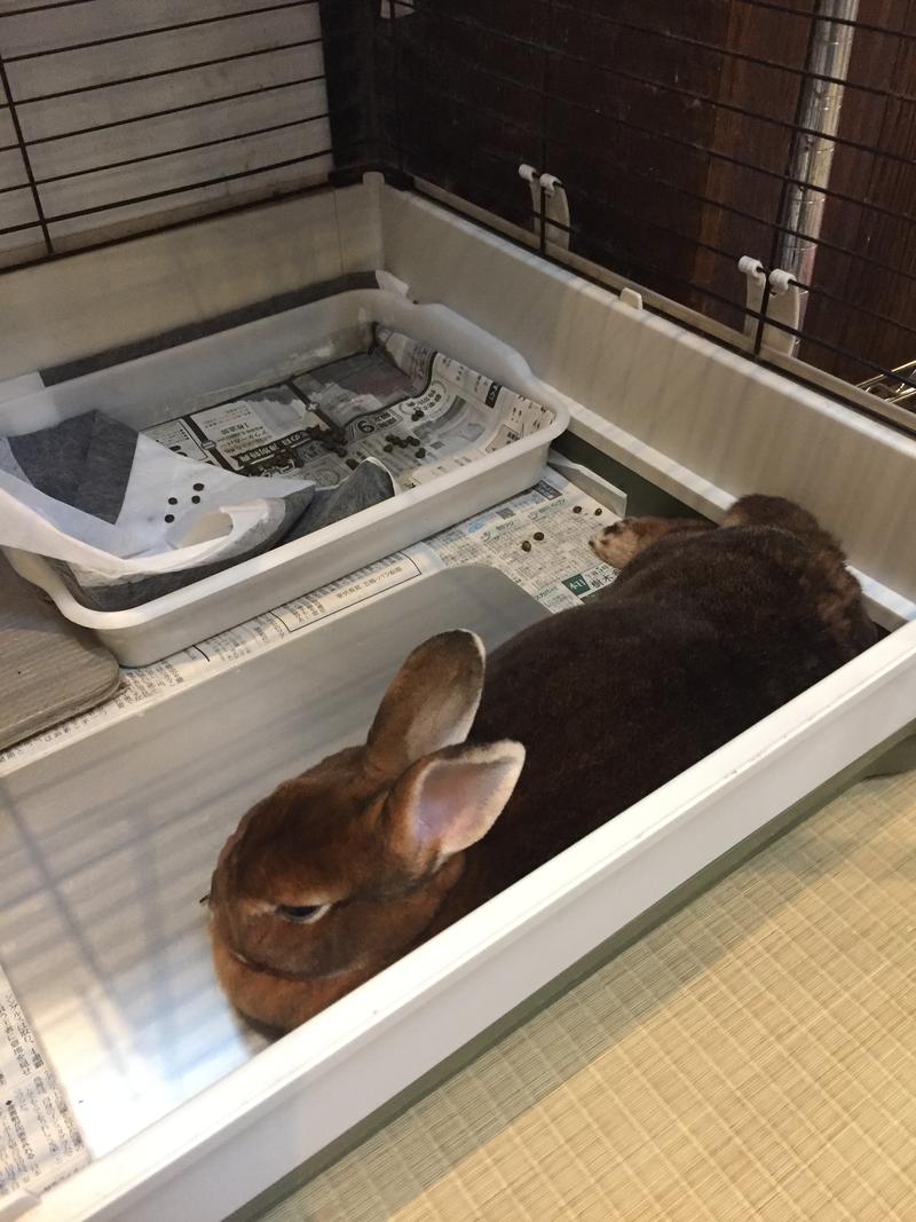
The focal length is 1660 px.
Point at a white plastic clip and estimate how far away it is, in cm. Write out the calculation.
Location: (774, 305)
Edges: (757, 259), (788, 354)
Size in the image = sqrt((788 - 757)**2 + (354 - 259)**2) = 100 px
Real size ~ 6.0 cm
Depth = focal length * real size / size in the image = 1660 * 6.0 / 100 = 99.6 cm
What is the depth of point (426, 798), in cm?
73.2
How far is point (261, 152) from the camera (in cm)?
124.5
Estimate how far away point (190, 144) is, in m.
1.20
